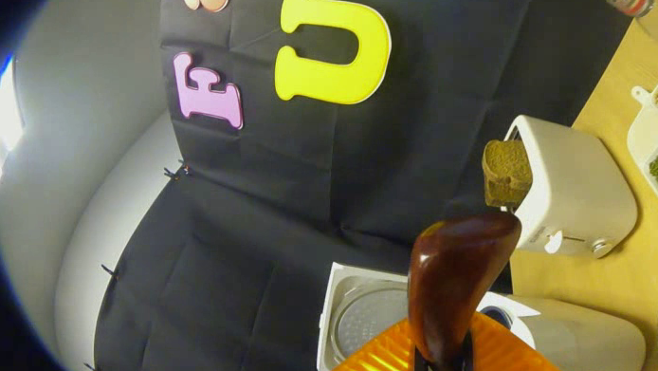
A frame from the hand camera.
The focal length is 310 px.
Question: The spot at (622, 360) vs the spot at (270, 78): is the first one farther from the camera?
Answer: No.

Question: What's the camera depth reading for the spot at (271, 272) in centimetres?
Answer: 108.8

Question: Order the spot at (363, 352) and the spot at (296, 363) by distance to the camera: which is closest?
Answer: spot at (363, 352)

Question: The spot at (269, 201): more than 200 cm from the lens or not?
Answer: No.

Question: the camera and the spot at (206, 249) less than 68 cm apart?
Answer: No.

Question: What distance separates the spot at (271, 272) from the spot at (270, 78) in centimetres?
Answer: 74.3

